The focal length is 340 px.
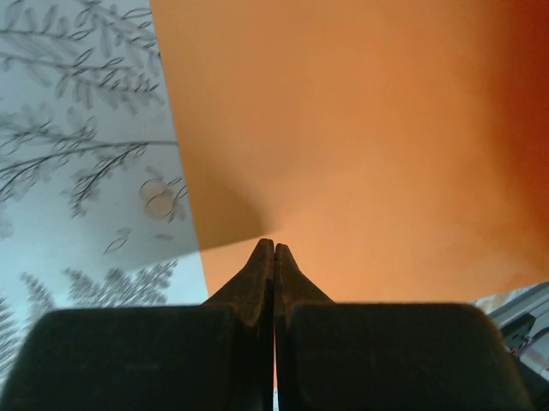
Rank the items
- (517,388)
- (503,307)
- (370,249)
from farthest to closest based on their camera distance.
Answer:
(503,307) > (370,249) > (517,388)

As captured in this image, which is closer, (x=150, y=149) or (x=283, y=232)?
(x=150, y=149)

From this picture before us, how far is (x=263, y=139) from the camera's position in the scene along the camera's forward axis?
137 millimetres

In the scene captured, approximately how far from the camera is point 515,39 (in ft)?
0.583

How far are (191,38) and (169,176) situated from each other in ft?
0.158

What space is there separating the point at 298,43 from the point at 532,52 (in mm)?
151

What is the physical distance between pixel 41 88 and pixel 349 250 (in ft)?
0.523

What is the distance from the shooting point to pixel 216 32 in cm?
11.1

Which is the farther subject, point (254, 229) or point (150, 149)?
point (254, 229)

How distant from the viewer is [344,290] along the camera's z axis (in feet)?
0.678

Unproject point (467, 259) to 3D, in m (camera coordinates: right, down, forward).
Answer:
(0.153, 0.041, 0.260)

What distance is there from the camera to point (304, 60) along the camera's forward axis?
0.130m

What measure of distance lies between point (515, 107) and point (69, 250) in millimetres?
248

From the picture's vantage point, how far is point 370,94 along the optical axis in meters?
0.153

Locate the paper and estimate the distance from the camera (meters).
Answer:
(343, 129), 0.154 meters

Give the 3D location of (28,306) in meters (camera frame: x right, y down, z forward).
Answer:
(-0.087, 0.036, 0.120)

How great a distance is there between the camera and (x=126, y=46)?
10.1 centimetres

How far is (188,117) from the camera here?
0.119m
